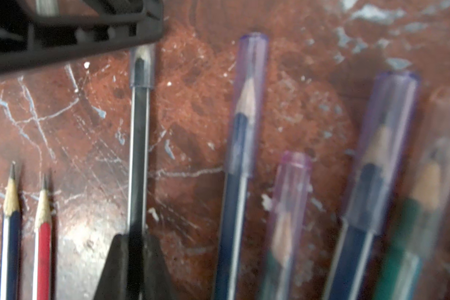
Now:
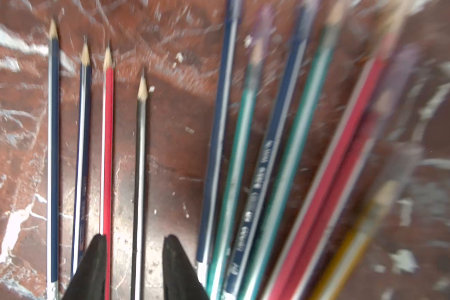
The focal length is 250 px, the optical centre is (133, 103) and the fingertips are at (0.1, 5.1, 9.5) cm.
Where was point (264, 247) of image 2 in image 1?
out of view
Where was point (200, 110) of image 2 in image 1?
out of view
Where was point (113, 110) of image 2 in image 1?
[51, 287]
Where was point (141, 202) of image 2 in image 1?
out of view
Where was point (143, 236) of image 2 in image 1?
out of view
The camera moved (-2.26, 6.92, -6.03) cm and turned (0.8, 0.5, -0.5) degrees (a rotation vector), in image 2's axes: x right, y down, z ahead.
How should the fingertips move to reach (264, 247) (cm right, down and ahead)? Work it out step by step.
In image 1: out of view, so can't triangulate
Depth ~ 13.1 cm
Right of the camera ~ 6.9 cm
Down from the camera ~ 7.1 cm
From the fingertips = (right, down, depth) - fingertips = (6.9, 7.1, 13.1) - (0.1, 5.1, 9.5) = (6.8, 2.0, 3.6) cm
Is that point where the fingertips would close? no
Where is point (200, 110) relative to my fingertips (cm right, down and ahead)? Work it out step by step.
In image 1: out of view, so can't triangulate
Depth ~ 15.1 cm
Right of the camera = (x - centre x) * depth / focal length = (200 - 133) * 15.1 / 250 = 4.0 cm
Down from the camera = (y - centre y) * depth / focal length = (110 - 103) * 15.1 / 250 = 0.4 cm
From the fingertips = (right, down, depth) - fingertips = (4.0, 0.4, 15.1) - (0.1, 5.1, 9.5) = (3.9, -4.7, 5.6) cm
Is that point where the fingertips would close? no
